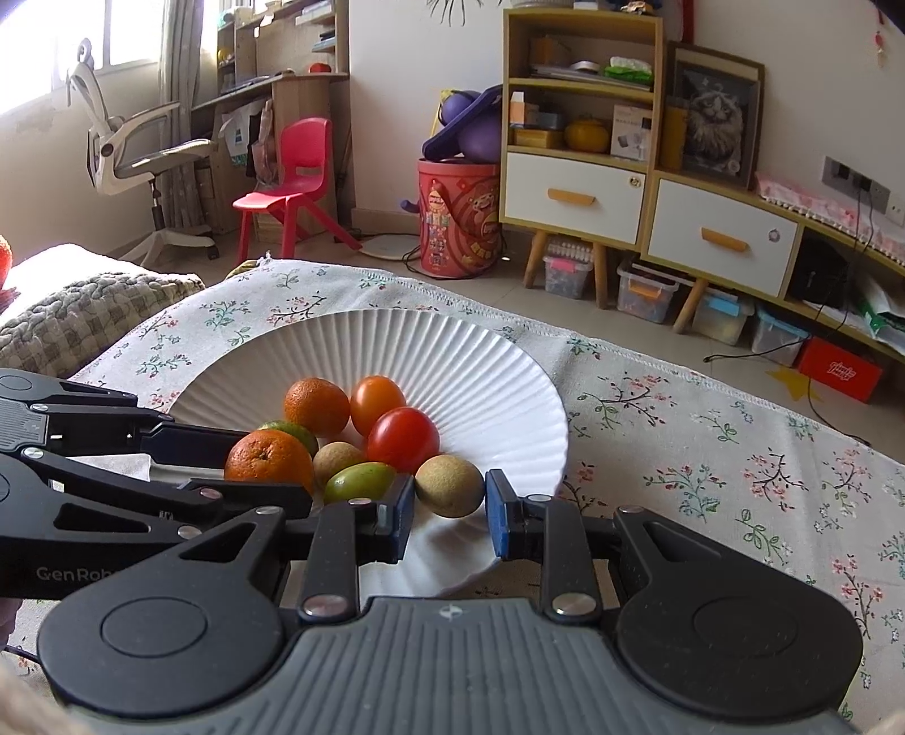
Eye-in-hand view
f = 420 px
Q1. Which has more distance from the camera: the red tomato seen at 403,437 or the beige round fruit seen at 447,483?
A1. I'd go with the red tomato.

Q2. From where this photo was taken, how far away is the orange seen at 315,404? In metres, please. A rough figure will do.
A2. Roughly 0.21 m.

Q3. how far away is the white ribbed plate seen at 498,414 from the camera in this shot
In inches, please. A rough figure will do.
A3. About 9 in.

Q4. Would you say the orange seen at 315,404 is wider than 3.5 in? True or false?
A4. False.

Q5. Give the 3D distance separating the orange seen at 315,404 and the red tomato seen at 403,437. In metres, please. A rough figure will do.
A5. About 0.05 m, straight-line.

